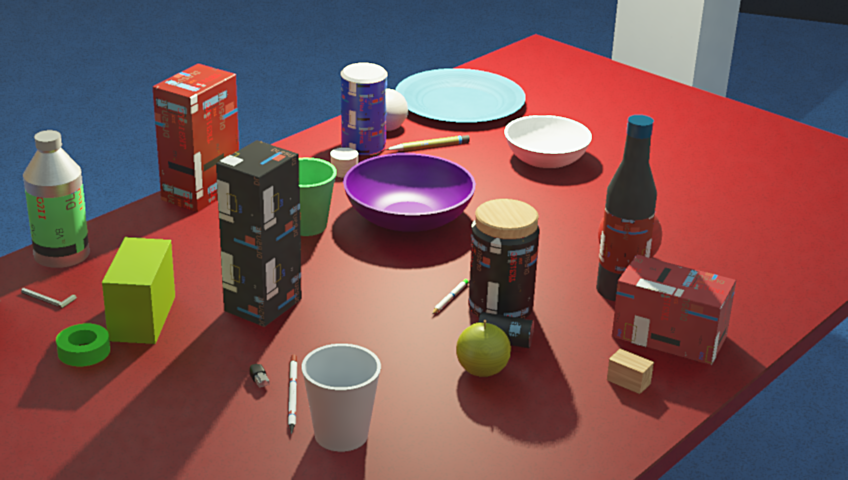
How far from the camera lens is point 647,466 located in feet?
4.48

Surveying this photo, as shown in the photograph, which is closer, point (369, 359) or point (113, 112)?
point (369, 359)

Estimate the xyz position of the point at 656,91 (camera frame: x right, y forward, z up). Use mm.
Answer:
(382, 2197, 244)

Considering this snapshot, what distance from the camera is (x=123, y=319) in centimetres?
151.3

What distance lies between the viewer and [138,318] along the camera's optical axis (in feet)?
4.96

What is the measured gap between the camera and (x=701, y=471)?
2.38 m

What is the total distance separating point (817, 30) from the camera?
4302 mm

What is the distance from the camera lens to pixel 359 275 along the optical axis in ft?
5.48

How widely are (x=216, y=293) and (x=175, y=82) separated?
1.016ft

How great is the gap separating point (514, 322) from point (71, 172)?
56.8 centimetres

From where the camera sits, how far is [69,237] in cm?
165.1

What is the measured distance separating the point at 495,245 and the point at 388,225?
0.792 feet

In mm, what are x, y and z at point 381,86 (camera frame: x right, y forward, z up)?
(-61, 1913, 219)

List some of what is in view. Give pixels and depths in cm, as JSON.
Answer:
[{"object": "pen", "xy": [450, 296], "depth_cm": 162.2}, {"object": "hex key", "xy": [49, 300], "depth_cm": 159.1}]

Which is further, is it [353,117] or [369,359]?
[353,117]

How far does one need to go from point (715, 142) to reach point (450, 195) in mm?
465

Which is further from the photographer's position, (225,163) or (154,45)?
(154,45)

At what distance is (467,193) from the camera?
5.904 feet
